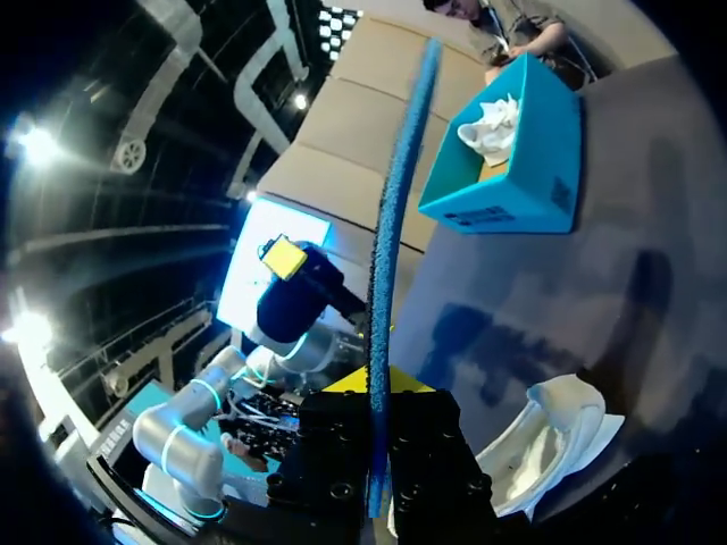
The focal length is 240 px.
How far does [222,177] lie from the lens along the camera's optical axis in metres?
3.66

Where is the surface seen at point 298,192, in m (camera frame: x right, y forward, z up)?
(-0.648, 1.732, 0.689)

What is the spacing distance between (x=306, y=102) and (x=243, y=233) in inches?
172.66

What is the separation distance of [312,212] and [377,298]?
1806 millimetres

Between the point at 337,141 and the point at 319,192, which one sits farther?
the point at 337,141

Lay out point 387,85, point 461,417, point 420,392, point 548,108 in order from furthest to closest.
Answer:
point 387,85 > point 461,417 > point 548,108 > point 420,392

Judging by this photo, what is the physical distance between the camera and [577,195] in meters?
0.25

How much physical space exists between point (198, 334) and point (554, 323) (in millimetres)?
6121

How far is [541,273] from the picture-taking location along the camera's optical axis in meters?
0.30

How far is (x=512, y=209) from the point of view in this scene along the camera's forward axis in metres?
0.30

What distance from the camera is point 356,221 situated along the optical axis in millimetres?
1808

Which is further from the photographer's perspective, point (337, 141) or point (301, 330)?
point (337, 141)

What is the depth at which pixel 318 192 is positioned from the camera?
1.79 m

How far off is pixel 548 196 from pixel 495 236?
0.21m

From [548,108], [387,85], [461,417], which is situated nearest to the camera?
[548,108]

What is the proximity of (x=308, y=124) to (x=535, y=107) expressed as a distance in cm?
225.5

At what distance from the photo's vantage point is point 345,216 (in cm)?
179.4

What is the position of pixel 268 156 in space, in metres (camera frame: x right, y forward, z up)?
(-2.460, 4.368, 2.724)

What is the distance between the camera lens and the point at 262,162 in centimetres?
435.9

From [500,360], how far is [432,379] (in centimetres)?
20.7

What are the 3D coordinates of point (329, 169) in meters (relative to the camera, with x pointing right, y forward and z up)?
(-0.439, 1.917, 0.964)

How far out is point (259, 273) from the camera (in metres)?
1.65

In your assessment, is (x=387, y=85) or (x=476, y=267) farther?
(x=387, y=85)
